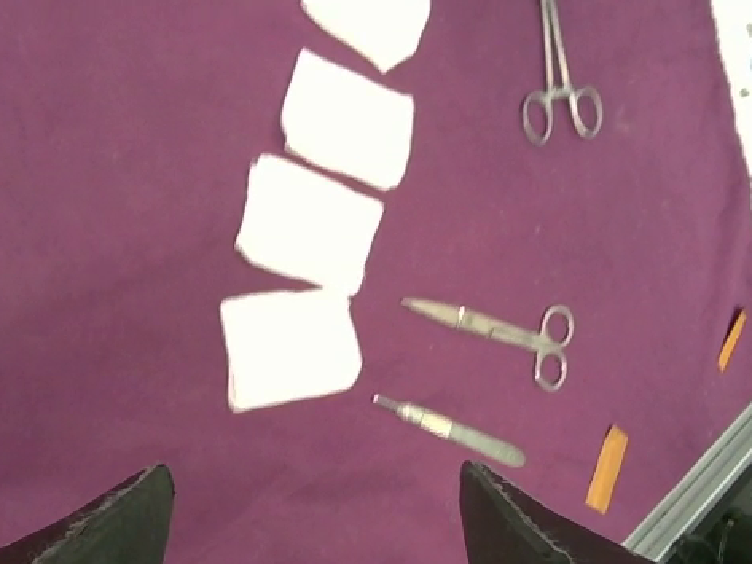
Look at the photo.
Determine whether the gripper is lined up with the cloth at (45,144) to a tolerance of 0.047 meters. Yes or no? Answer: No
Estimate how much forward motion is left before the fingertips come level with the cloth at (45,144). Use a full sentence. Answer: Depth-wise, along the approach, the cloth at (45,144) lies in front of the fingers by 0.136 meters.
